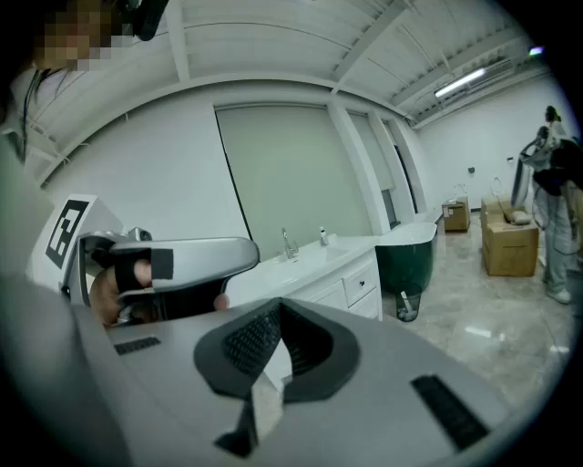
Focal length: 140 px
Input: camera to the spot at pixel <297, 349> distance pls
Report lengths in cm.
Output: 8.2 cm
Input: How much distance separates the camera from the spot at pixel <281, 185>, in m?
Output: 1.315 m
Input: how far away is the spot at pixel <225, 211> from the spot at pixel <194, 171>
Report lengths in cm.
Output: 43.2 cm
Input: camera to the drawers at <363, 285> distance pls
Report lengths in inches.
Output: 32.6 in
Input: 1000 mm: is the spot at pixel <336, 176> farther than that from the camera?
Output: yes
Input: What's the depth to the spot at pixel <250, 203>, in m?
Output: 1.222 m
